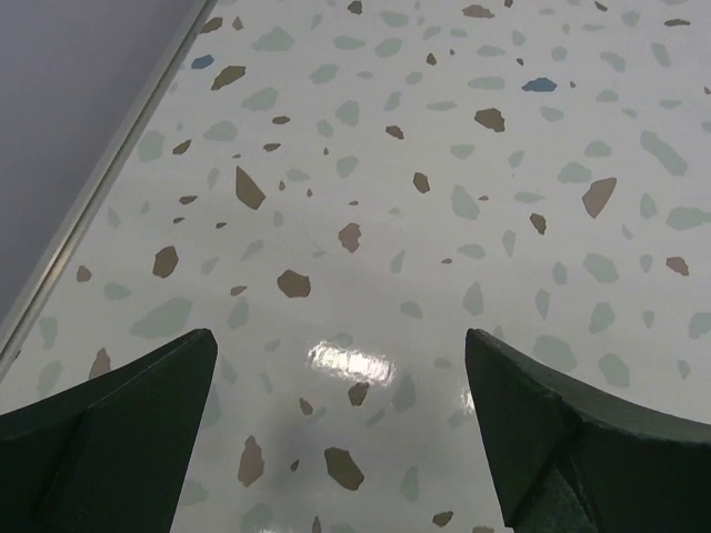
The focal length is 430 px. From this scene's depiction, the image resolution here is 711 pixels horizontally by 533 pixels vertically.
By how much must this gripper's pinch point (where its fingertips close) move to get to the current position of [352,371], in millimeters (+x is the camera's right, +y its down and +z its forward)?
(3, 24, 58)

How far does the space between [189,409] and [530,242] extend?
17.5cm

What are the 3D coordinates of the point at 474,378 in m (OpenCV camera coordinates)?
(0.037, 0.035, 0.141)

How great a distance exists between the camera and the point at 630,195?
224 mm

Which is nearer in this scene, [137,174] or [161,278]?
[161,278]

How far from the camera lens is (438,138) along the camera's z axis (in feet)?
0.821

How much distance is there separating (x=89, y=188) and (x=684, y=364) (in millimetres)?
342

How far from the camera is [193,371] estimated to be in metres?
0.129

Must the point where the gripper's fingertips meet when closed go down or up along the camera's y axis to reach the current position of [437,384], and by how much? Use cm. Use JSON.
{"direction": "down", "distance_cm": 2.9}

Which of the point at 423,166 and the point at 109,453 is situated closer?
the point at 109,453

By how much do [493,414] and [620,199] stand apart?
0.531 feet

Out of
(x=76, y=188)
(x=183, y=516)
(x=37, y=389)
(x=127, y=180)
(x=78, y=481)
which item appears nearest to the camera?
(x=78, y=481)

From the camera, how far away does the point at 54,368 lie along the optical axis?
223 mm

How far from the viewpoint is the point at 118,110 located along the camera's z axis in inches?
11.97

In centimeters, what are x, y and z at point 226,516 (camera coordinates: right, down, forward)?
(-6.0, 10.9, 18.9)

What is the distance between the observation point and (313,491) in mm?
189

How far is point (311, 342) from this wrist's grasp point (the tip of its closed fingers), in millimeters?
68

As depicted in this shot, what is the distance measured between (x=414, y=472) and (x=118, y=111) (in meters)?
0.304

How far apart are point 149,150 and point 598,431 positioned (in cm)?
28.4

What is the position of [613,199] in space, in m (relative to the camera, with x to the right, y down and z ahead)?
(0.131, -0.037, 0.224)

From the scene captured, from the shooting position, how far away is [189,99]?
0.283 m

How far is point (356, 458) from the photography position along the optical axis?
192mm

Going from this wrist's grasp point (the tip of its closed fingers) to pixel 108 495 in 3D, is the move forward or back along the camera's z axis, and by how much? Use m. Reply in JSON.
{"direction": "back", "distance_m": 0.063}

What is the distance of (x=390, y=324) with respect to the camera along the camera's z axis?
8.37 inches

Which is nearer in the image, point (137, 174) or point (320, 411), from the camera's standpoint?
point (320, 411)

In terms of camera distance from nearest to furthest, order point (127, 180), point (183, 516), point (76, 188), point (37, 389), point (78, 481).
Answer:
point (78, 481) < point (183, 516) < point (37, 389) < point (127, 180) < point (76, 188)

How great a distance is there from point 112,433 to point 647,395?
0.204 meters
